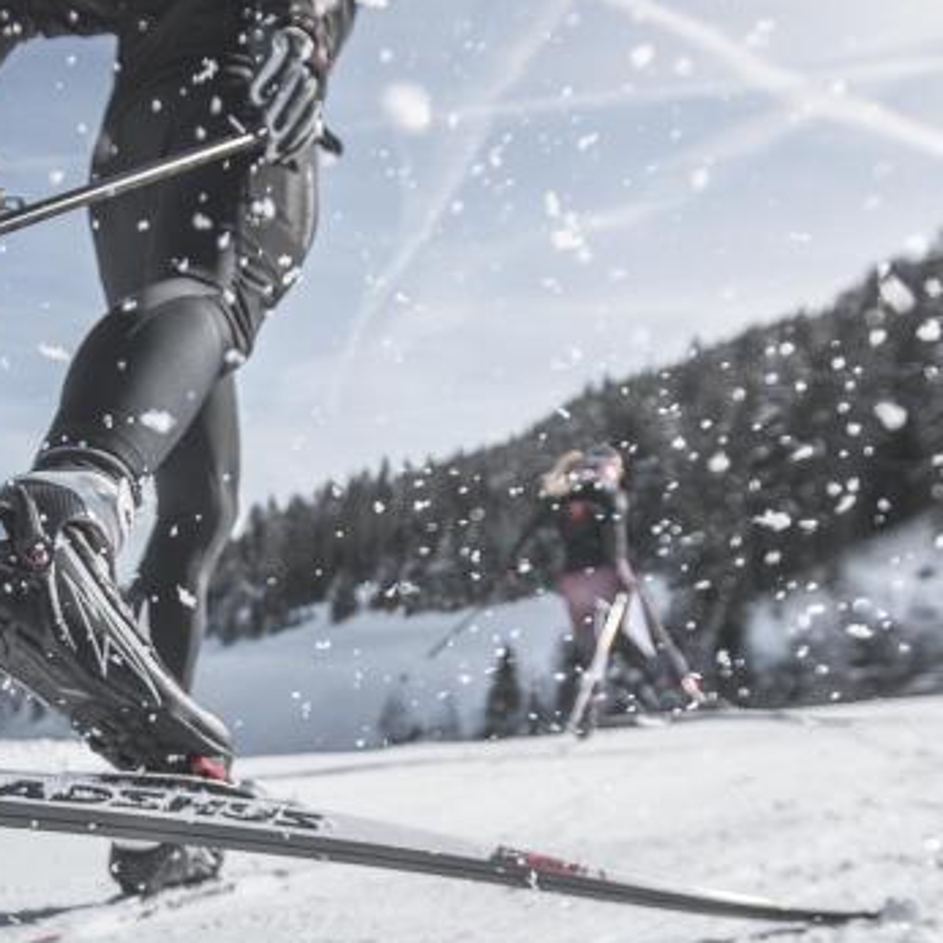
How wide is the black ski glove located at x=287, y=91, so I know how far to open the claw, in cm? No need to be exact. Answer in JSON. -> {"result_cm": 10}
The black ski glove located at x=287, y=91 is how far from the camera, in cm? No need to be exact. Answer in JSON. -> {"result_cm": 211}
